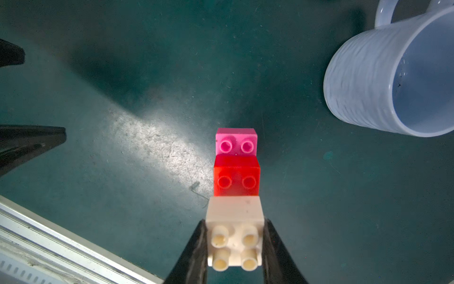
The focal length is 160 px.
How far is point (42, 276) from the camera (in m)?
0.27
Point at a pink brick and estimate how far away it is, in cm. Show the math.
Pixel: (235, 140)
Endpoints: (215, 141), (257, 142)
Apparent size = sqrt((257 - 215)^2 + (142 - 141)^2) = 42 px
Physical size ≈ 3.1 cm
Depth = focal length * physical size / apparent size = 160 * 3.1 / 42 = 11.8 cm
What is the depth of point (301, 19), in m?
0.19
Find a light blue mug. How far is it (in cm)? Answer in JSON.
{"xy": [388, 83], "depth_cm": 12.2}
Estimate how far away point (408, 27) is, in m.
0.12
